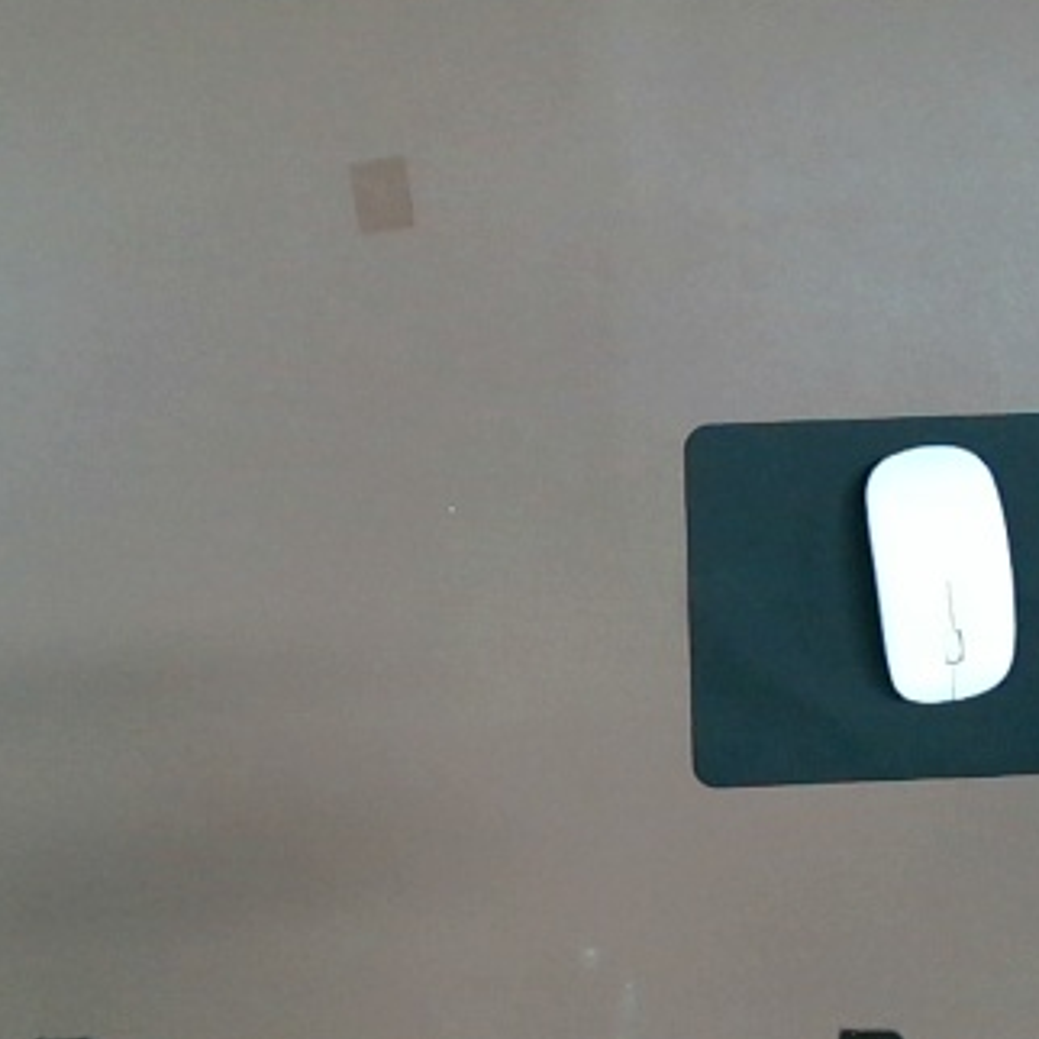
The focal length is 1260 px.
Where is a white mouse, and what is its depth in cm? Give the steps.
Location: (934, 498)
Edge pixels: (926, 446), (960, 698)
Size in pixels = √((960 − 926)² + (698 − 446)²) = 254 px
Actual size ≈ 11.1 cm
Distance from the camera = focal length × actual size ÷ size in pixels = 1260 × 11.1 ÷ 254 = 55.1 cm
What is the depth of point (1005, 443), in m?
0.550
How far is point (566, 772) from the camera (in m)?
0.565
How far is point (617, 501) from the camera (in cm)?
55.0
